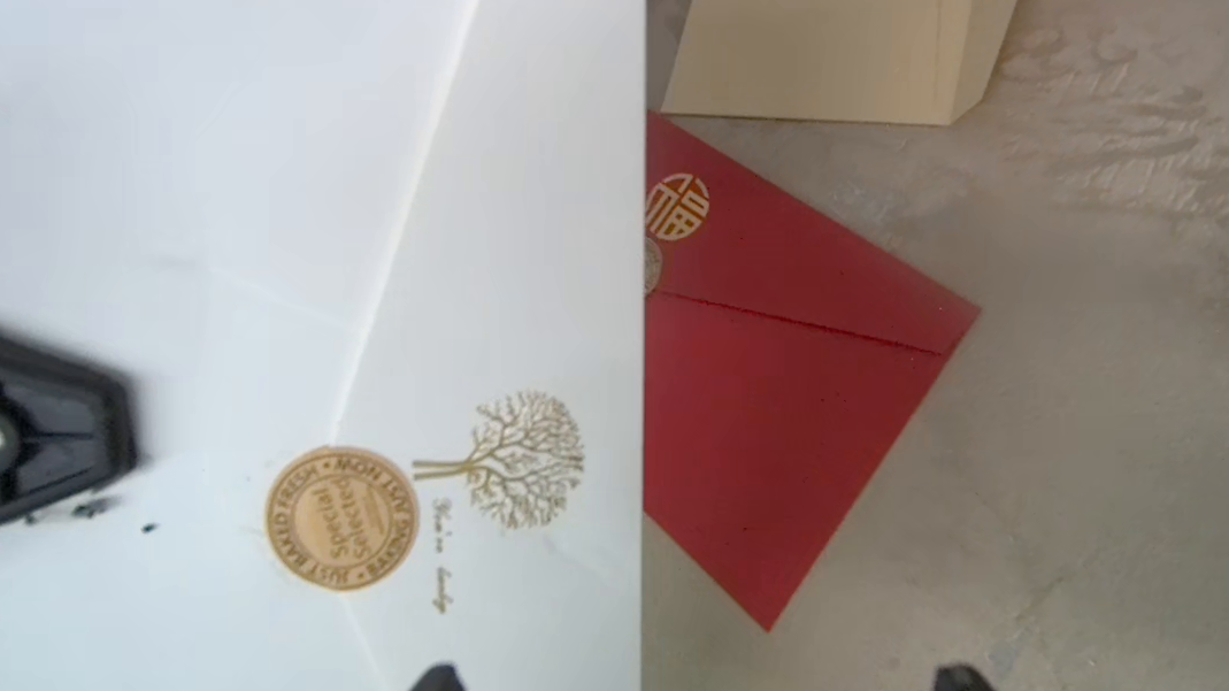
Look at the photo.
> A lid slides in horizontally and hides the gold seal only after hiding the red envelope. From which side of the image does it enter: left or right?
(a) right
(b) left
a
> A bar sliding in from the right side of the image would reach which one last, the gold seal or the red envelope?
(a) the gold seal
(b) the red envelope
a
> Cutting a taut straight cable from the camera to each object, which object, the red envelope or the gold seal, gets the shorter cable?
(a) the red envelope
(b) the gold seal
b
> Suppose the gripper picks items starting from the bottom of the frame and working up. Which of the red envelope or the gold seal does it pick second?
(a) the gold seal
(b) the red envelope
b
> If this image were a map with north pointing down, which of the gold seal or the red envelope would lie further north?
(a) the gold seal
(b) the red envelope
a
